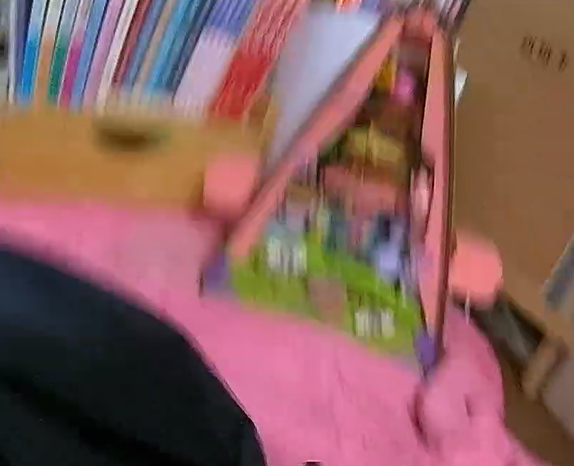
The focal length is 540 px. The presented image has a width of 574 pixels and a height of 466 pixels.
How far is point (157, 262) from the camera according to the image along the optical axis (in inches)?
15.18

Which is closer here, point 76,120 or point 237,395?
point 237,395

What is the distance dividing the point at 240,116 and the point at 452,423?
1.083 ft

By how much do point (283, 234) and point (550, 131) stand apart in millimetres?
220

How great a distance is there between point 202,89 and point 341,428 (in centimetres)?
33.3

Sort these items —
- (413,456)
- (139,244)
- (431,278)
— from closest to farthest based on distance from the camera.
(413,456), (431,278), (139,244)

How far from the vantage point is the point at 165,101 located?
1.588ft

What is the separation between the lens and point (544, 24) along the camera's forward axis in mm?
379

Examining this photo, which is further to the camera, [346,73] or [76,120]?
[76,120]

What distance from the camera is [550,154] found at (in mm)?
377

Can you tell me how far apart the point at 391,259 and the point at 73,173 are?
27.0cm

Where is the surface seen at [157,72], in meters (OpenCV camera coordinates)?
(-0.114, -0.149, 0.469)

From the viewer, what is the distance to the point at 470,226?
430 millimetres

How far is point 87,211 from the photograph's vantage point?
0.433 metres

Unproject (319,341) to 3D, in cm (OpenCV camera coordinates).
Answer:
(2.1, 7.1, 34.7)

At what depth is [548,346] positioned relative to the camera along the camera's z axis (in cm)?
38.0

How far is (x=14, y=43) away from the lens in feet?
1.319

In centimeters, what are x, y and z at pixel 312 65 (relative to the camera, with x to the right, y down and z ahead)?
(2.2, -14.4, 44.5)

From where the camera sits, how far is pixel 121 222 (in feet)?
1.416

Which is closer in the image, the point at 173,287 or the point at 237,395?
the point at 237,395

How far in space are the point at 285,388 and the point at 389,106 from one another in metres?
0.178

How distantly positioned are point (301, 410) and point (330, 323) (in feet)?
0.269

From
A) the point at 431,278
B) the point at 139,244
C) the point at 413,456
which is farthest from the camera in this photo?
the point at 139,244
